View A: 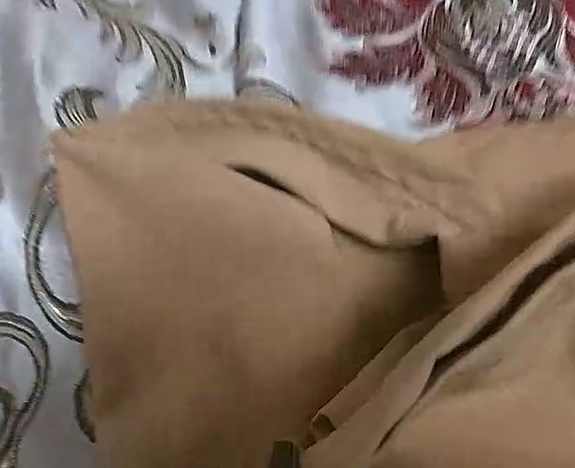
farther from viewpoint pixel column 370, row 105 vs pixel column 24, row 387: Pixel column 370, row 105.
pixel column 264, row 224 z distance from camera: 185 mm.
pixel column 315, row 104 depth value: 258 mm.
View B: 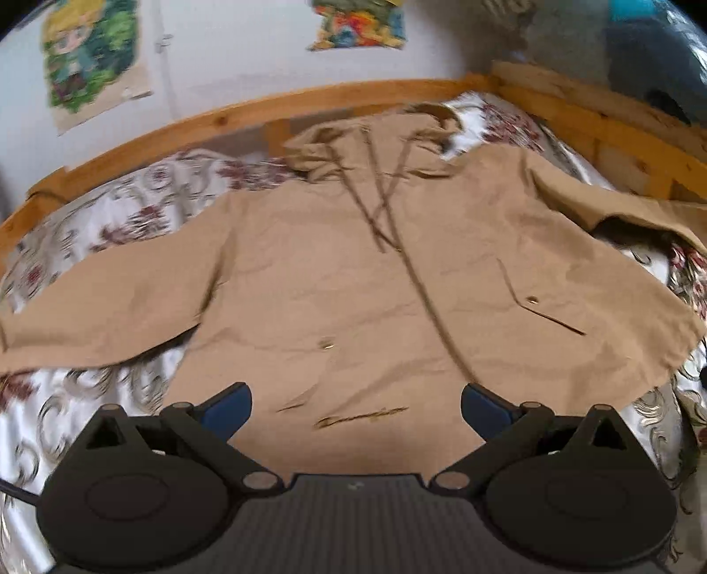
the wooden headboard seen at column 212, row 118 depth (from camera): 526 mm.
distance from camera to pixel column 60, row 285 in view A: 232 mm.
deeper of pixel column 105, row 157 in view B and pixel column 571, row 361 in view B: Pixel column 105, row 157 in view B.
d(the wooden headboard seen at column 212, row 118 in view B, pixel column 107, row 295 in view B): 416 mm.
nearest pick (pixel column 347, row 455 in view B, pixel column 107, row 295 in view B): Pixel column 347, row 455 in view B.
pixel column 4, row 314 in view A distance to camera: 226 mm.
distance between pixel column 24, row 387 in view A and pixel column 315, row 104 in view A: 163 mm.
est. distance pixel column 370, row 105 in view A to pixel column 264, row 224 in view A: 99 mm.
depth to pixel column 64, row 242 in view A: 239 mm.
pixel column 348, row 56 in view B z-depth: 573 mm.
